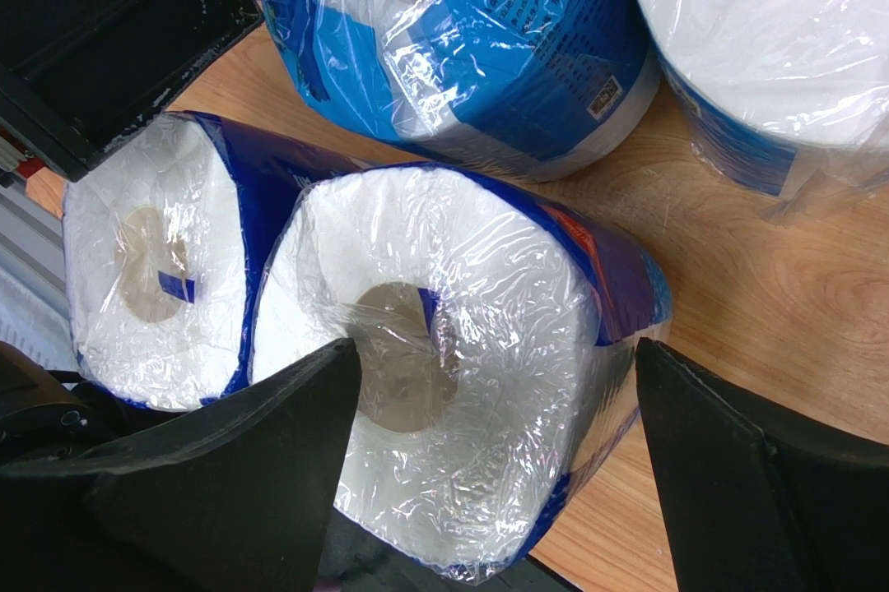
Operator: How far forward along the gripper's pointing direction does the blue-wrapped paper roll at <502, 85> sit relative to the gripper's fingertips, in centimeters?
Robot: 3.8 cm
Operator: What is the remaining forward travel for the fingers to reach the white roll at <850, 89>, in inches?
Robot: 0.5 in
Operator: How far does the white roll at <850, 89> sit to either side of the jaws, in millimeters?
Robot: Right: 68 mm
